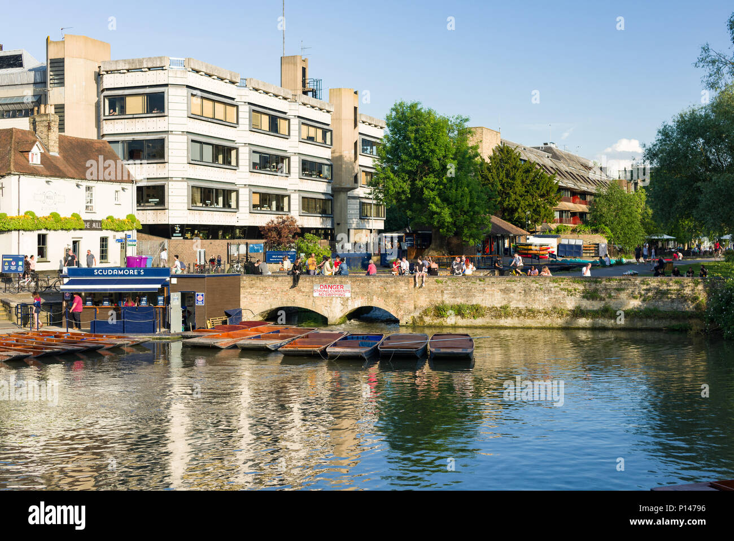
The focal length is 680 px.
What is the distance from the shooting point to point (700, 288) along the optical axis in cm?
4509

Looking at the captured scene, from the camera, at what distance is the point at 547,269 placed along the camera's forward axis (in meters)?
51.7

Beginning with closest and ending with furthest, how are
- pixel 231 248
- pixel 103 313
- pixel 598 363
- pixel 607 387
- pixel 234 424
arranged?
pixel 234 424 → pixel 607 387 → pixel 598 363 → pixel 103 313 → pixel 231 248

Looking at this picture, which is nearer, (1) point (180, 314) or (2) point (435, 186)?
(1) point (180, 314)

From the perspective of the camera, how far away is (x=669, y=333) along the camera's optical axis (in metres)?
45.0

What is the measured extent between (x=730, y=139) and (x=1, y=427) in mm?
42785

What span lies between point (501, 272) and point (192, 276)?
81.9 ft

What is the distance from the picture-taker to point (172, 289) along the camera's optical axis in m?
44.7

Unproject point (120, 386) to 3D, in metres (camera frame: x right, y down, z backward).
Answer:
(-10.91, 5.12, -30.11)

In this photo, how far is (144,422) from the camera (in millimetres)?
24219

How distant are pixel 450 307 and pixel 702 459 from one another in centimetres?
2916

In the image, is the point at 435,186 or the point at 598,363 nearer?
the point at 598,363

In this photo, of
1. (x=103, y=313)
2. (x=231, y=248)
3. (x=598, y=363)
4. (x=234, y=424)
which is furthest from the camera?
(x=231, y=248)

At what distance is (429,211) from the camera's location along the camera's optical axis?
237 ft

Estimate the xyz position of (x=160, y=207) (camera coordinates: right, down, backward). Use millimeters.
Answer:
(-18717, -5684, -61688)

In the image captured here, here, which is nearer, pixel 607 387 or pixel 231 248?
pixel 607 387

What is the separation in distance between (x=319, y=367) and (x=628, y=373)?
15.6 m

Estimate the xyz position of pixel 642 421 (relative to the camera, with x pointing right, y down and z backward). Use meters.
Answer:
(9.97, 5.46, -24.64)

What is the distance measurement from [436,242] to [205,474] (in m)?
57.5

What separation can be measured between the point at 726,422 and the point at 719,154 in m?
26.3

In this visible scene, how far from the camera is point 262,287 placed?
165 ft

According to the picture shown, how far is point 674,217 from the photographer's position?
46.5 metres

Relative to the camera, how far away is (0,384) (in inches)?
1185
